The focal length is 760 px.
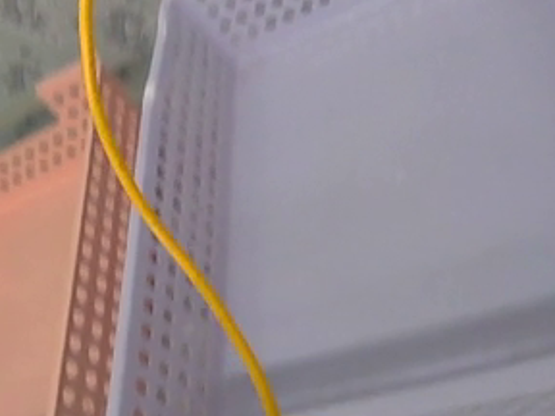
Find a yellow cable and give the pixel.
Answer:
(133, 199)

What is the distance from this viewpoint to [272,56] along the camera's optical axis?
55.0 cm

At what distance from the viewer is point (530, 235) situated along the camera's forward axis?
1.222 feet

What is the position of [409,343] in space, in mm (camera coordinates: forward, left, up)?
(377, -65, -67)

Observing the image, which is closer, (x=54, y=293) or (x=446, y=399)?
(x=446, y=399)

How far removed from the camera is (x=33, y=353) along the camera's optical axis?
20.51 inches

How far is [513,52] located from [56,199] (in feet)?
1.194

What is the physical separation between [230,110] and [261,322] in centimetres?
16.9

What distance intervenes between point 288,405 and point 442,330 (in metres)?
0.090

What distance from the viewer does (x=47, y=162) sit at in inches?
23.58

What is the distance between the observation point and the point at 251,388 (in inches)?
16.20

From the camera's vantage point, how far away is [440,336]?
37.1cm

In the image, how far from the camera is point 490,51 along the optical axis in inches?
17.56

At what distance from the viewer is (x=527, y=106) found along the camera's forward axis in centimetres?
41.2

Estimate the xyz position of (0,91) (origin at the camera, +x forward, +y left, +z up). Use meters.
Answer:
(0.682, 0.254, 0.107)

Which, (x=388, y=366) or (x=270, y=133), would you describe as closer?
(x=388, y=366)

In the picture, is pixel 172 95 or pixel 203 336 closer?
pixel 203 336

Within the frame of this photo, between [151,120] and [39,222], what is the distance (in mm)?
195
